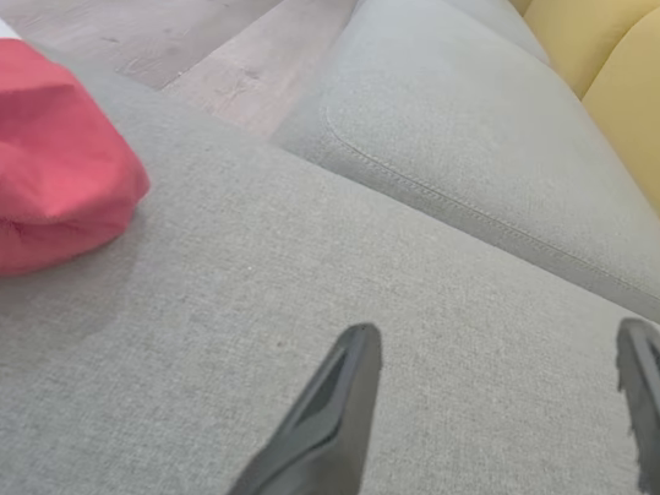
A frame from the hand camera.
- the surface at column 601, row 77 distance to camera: 1457mm
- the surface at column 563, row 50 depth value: 1789mm
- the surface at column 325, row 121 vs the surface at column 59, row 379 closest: the surface at column 59, row 379
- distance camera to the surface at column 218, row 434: 224mm
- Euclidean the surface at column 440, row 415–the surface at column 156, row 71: 1236mm
